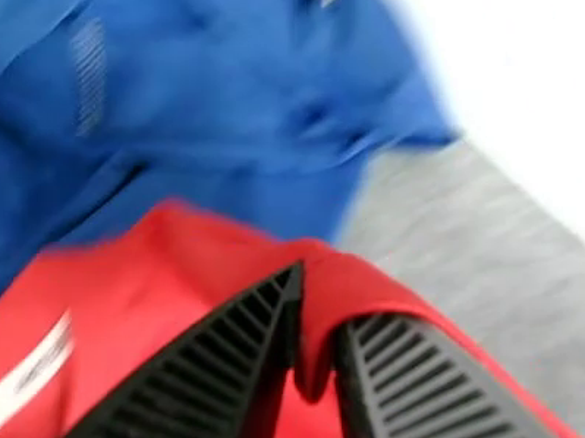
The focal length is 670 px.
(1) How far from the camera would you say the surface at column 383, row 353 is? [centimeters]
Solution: 10.3 centimeters.
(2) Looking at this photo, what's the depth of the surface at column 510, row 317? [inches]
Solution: The surface at column 510, row 317 sits about 12.4 inches away.
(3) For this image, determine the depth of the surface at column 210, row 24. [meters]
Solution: It's about 0.305 meters away.
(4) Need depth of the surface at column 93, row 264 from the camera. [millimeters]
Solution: Estimated at 250 millimeters.
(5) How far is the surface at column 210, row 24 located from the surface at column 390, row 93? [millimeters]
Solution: Straight line: 90 millimeters.
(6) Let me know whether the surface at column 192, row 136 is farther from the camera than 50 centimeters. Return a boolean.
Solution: false
